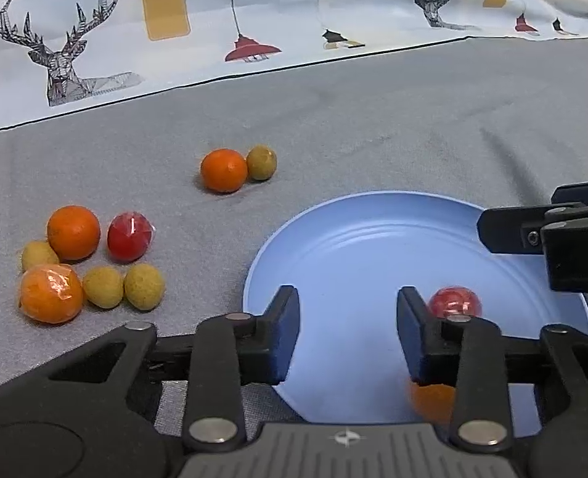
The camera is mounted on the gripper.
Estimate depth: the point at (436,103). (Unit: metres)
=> 0.488 metres
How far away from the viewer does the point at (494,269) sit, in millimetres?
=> 286 millimetres
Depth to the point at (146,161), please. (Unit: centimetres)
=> 38.6 centimetres
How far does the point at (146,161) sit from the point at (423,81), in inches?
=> 14.1 inches
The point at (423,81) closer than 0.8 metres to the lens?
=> yes
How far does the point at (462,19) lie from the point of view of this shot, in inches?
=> 29.2 inches
